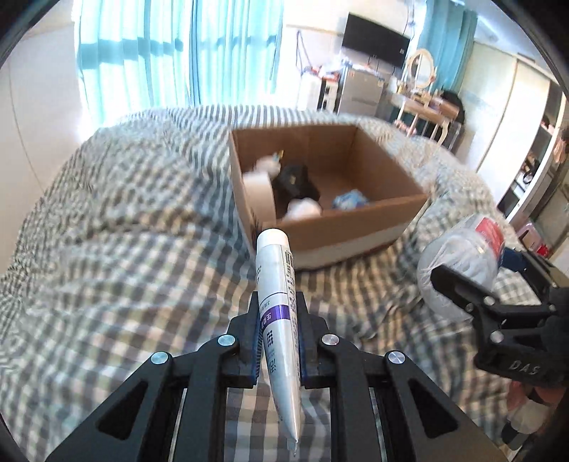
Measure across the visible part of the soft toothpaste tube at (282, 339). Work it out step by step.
Actual size ≈ 1.4 cm
Opposite edges: (262, 341), (298, 338)
Apparent size = √((298 − 262)² + (341 − 338)²) = 36 px
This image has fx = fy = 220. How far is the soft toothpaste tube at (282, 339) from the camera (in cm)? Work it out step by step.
Distance from the camera = focal length × actual size ÷ apparent size = 220 × 1.4 ÷ 36 = 8.6 cm
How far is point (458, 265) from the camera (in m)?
0.10
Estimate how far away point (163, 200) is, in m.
0.23
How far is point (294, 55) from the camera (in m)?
1.53
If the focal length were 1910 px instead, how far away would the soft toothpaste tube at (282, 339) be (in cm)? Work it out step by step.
Distance from the camera = focal length × actual size ÷ apparent size = 1910 × 1.4 ÷ 36 = 74.3 cm
